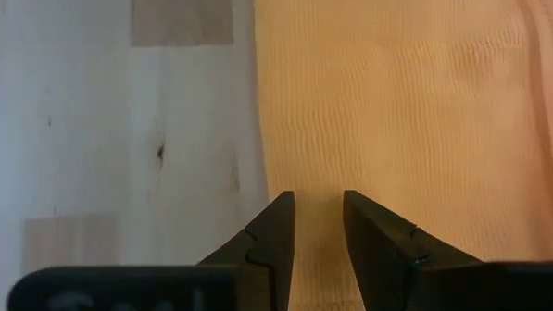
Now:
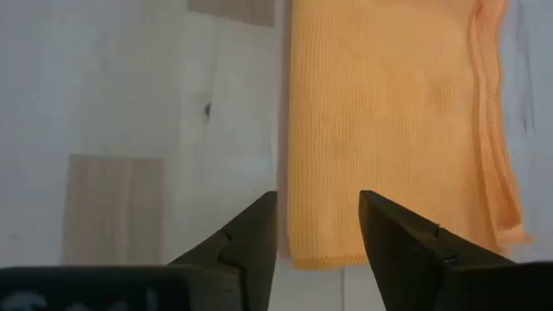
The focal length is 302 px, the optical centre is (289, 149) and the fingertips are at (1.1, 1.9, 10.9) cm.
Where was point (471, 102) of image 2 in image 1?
[527, 64]
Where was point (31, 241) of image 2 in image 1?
out of view
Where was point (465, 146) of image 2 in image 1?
[522, 128]
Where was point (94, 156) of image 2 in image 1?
[45, 218]
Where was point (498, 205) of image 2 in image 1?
out of view
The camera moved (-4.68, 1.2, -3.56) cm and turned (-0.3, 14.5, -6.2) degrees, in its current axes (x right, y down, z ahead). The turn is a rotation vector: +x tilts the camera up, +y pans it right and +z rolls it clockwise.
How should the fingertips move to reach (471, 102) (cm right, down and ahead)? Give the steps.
Match in image 1: (527, 64)
Lens distortion: small
Without the rotation = (527, 64) rotated by (0.3, -14.5, 6.2) degrees = (428, 93)
Parallax in x = 428 − 471 = -43 px
Pixels from centre = 428 − 289 = 139 px
Depth = (focal length × move right − pixels from centre × move ahead) ÷ parallax = (302 × (-4.68) − 139 × (-3.56)) ÷ (-43) = (-1413.36 − (-494.84)) ÷ (-43) = -918.52 ÷ (-43) = 21.4 cm
Right of the camera ≈ 13.1 cm
Down from the camera ≈ -3.4 cm
Offset = (right, down, depth) − fingertips = (13.1, -3.4, 21.4) − (1.1, 1.9, 10.9) = (12.0, -5.3, 10.5) cm
Between the fingers? no
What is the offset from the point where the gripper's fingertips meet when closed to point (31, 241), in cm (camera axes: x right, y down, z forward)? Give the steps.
Match in image 1: out of view, so can't triangulate
Depth by eye ≈ 11.9 cm
Right of the camera ≈ -10.3 cm
Down from the camera ≈ 3.7 cm
Offset = (right, down, depth) − fingertips = (-10.3, 3.7, 11.9) − (1.1, 1.9, 10.9) = (-11.4, 1.8, 1.0) cm
Between the fingers? no
